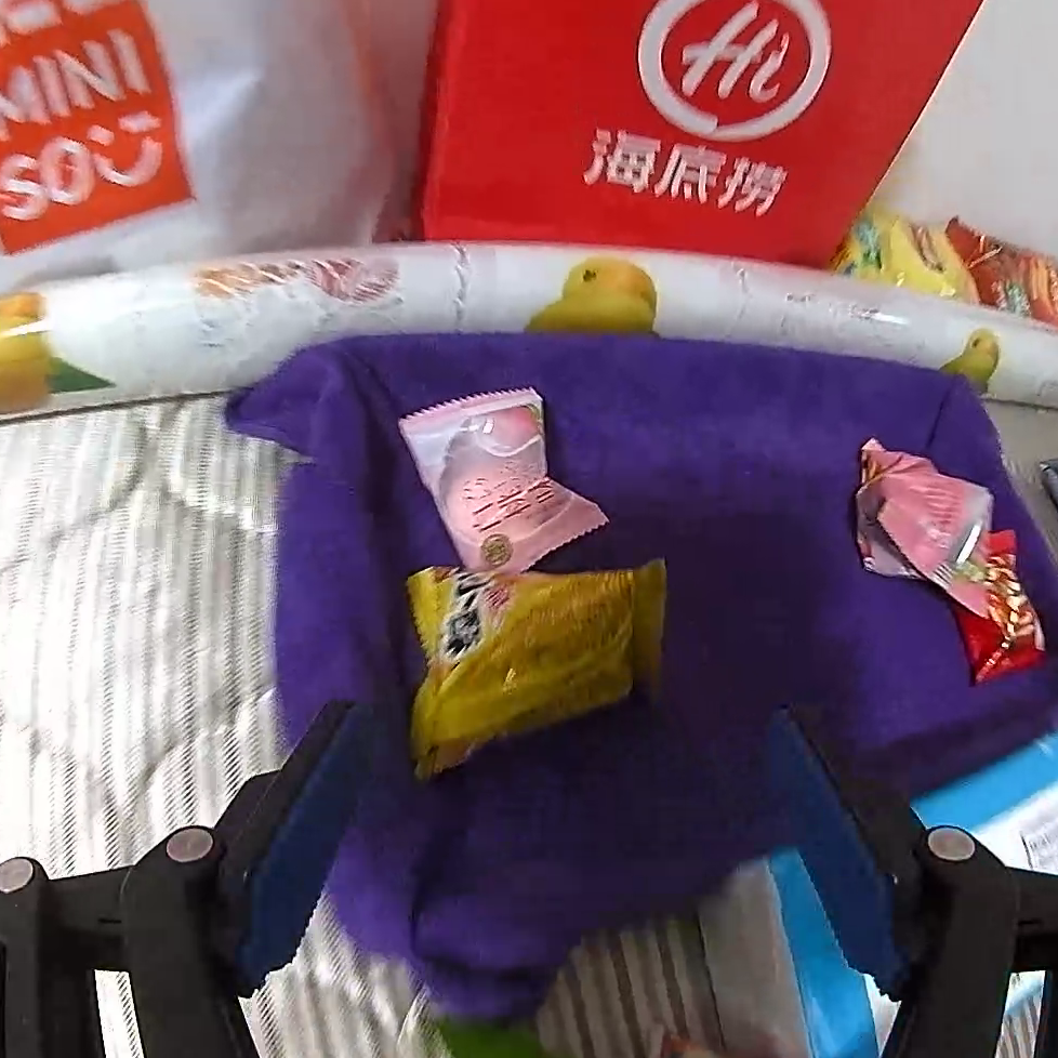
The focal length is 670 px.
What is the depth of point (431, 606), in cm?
21.8
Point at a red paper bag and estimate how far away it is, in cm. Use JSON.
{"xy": [703, 17], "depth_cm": 19.7}
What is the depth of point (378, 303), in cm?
22.9
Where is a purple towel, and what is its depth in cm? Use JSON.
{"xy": [716, 457], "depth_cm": 29.5}
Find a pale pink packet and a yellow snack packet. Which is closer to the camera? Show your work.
Pale pink packet: at (505, 511), depth ≈ 23.3 cm
Yellow snack packet: at (524, 652), depth ≈ 17.9 cm
Depths: 17.9 < 23.3
Answer: yellow snack packet
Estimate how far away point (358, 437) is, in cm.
22.2
